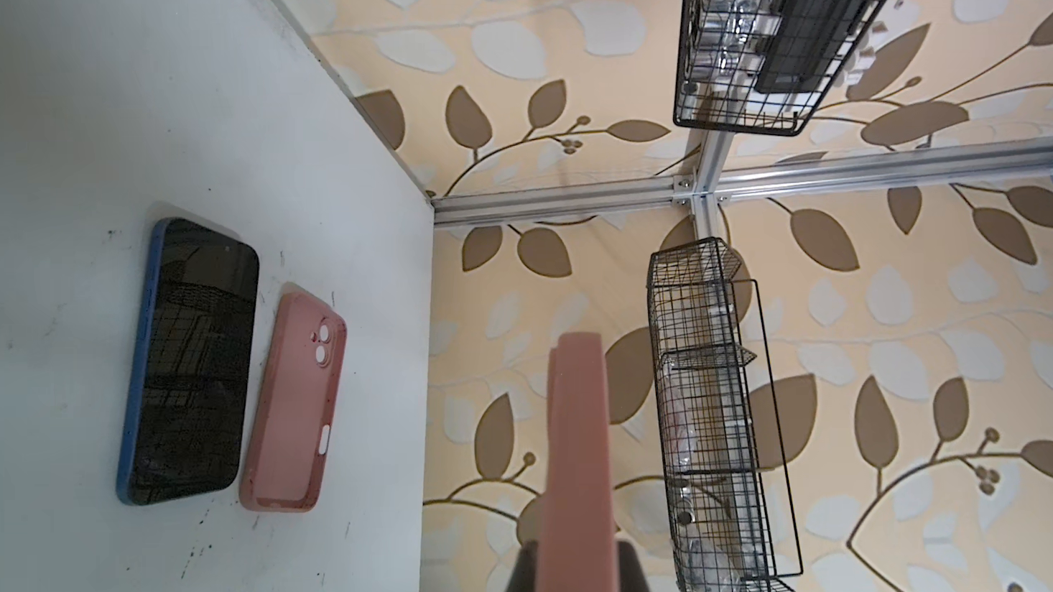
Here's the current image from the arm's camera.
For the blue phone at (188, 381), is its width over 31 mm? yes
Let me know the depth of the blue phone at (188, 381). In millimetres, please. 279 mm
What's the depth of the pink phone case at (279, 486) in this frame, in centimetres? 35.1 cm
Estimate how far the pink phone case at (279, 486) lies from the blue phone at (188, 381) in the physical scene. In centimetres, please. 11.1 cm
